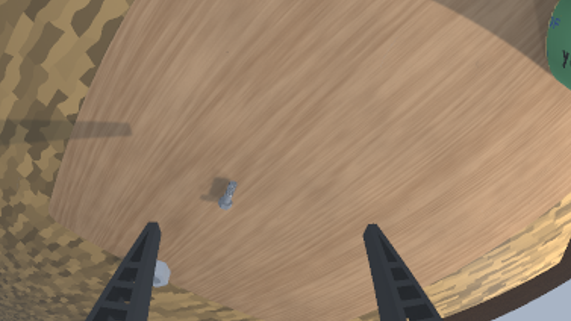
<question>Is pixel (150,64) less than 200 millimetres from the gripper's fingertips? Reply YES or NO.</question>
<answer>YES.</answer>
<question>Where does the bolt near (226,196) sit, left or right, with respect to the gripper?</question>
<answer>Relative to my fingers, the bolt near (226,196) is on my left.</answer>
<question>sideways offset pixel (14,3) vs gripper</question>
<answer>Compared with the fingertips, pixel (14,3) sits off to the side by 16 centimetres left.</answer>
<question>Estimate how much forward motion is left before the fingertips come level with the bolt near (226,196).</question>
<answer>The approach depth from the fingertips to the bolt near (226,196) is about 7 centimetres.</answer>
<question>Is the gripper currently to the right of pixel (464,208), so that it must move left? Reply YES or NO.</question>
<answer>NO.</answer>
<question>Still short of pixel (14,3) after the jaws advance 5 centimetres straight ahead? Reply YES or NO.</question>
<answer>YES.</answer>
